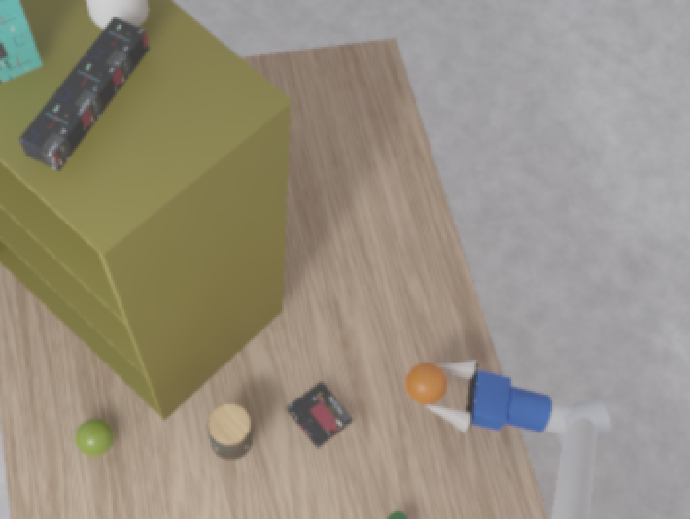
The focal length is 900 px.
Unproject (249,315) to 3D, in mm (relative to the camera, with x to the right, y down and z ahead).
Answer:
(-165, 98, 1582)

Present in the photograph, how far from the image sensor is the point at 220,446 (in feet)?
4.941

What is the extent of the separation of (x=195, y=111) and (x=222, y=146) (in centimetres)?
5.9

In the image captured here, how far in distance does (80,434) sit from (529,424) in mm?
766

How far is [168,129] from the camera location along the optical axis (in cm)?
110.2

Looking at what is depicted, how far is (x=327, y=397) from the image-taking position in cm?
162.2

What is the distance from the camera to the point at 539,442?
2.399 meters

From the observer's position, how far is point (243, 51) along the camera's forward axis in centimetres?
289.2

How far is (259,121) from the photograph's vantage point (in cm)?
111.7

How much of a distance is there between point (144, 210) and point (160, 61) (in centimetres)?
21.1

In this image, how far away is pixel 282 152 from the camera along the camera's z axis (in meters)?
1.216

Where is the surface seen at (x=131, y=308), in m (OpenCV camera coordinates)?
(-0.274, 0.063, 1.176)

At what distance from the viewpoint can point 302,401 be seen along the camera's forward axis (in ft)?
5.299

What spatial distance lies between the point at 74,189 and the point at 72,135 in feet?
0.203

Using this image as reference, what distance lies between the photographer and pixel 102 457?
157.3 cm

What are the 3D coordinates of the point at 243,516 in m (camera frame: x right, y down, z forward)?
(-0.174, 0.441, 1.546)
